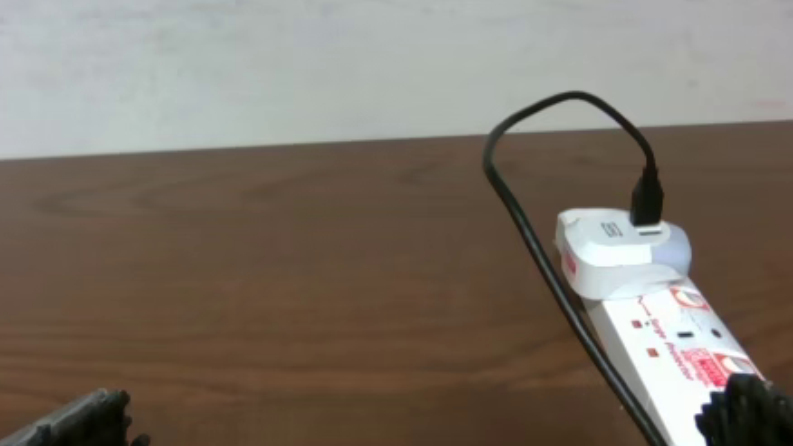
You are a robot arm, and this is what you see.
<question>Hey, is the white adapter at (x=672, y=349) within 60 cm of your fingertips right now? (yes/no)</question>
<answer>yes</answer>
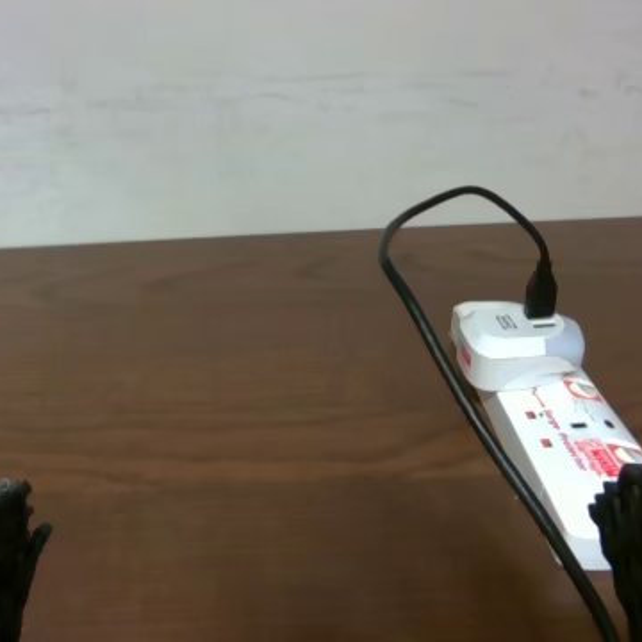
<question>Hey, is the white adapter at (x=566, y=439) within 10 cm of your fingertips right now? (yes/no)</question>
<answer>no</answer>
